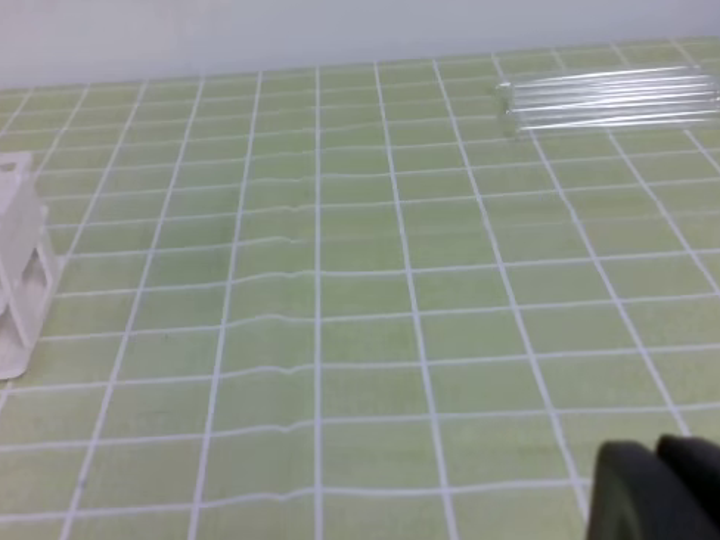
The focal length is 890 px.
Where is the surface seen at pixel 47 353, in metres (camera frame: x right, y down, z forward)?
(-0.147, 0.039, 0.416)

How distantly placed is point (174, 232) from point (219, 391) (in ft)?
0.506

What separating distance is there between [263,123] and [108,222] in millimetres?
164

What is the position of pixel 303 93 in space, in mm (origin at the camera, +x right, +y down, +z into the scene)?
(-44, -135, 696)

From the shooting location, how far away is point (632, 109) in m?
0.630

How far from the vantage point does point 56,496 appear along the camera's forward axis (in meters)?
0.335

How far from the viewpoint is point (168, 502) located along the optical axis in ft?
1.080

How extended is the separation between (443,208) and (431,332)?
12.4cm

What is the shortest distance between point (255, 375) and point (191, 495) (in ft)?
0.244

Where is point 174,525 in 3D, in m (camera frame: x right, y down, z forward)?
(-0.067, 0.093, 0.319)

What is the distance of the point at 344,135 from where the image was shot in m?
0.622

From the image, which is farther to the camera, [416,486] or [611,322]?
[611,322]

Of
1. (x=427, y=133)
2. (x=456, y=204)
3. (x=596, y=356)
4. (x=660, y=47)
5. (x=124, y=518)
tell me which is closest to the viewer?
(x=124, y=518)

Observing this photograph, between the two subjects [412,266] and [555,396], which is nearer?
[555,396]

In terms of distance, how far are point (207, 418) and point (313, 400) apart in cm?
4.5

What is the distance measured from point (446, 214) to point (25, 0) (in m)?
0.420

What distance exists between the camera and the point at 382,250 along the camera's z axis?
1.587ft

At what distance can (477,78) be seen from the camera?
0.700m

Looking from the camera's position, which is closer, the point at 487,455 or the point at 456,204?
the point at 487,455

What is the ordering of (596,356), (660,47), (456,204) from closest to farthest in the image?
(596,356) → (456,204) → (660,47)

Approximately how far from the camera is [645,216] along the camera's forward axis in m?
0.502

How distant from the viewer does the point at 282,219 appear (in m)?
0.520

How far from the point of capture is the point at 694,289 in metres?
0.438
